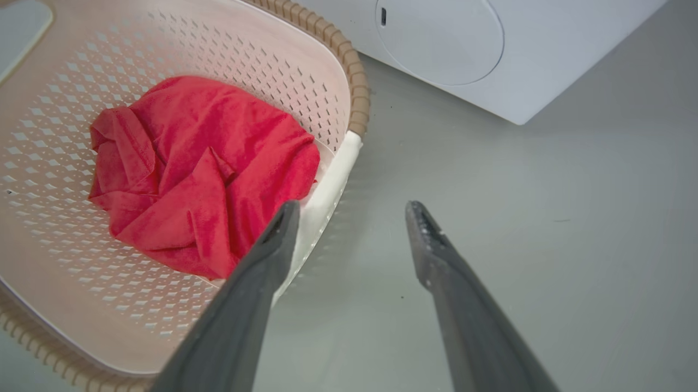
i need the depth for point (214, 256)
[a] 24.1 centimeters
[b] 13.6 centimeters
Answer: [a] 24.1 centimeters
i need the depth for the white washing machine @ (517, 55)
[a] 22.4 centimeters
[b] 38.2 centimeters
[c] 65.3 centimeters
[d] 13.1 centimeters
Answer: [a] 22.4 centimeters
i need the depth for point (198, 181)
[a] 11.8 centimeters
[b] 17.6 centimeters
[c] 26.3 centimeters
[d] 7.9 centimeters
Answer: [c] 26.3 centimeters
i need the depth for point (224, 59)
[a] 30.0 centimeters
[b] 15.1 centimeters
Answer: [a] 30.0 centimeters
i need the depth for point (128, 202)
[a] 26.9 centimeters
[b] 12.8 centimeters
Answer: [a] 26.9 centimeters
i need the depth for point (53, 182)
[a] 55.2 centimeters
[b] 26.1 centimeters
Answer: [b] 26.1 centimeters
